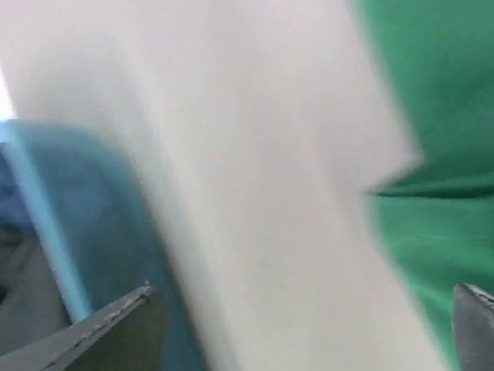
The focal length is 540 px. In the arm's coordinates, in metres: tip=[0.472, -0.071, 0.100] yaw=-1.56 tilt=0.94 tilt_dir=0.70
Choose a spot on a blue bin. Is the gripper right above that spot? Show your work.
Blue bin: pixel (80, 194)
Where the gripper would land: (422, 253)
Gap right in the picture ≈ -0.178 m
Gap up in the picture ≈ 0.011 m
Picture right, in the arm's axes = (cos(yaw), sin(yaw)) = (cos(-1.56), sin(-1.56)) = (0.011, -1.000)
Picture up, in the arm's axes = (-sin(yaw), cos(yaw)) = (1.000, 0.011)
Move = gap right × picture right + gap up × picture up = -0.178 × (0.011, -1.000) + 0.011 × (1.000, 0.011) = (0.009, 0.178) m
New position = tip + move = (0.472, -0.071) + (0.009, 0.178) = (0.481, 0.107) m
Length of the move = √(0.009² + 0.178²) = 0.178 m
Lined up (within 0.02 m)? 0.178 ≥ 0.02, so no
